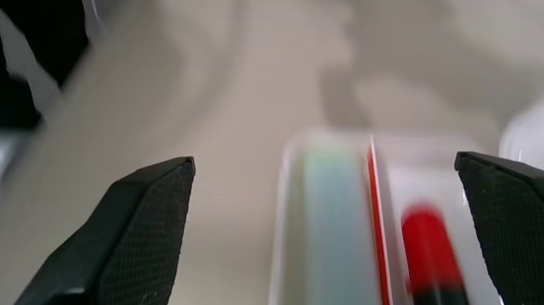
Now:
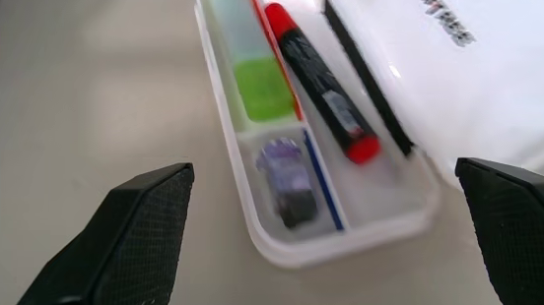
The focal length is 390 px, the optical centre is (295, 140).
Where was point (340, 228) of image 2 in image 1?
out of view
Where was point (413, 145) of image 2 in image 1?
out of view
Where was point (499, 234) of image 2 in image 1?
on the gripper
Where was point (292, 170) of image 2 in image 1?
out of view
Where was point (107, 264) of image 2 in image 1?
on the gripper
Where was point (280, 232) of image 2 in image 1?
out of view
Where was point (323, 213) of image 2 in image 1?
out of view
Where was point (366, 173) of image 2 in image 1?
out of view
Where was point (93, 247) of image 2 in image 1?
on the gripper
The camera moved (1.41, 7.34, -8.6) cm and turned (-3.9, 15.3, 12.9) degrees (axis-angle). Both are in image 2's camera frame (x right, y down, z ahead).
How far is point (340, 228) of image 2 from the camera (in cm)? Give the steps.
Match in image 1: out of view, so can't triangulate
Depth: about 17.6 cm
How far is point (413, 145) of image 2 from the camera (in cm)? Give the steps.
Match in image 1: out of view, so can't triangulate
Depth: about 20.6 cm
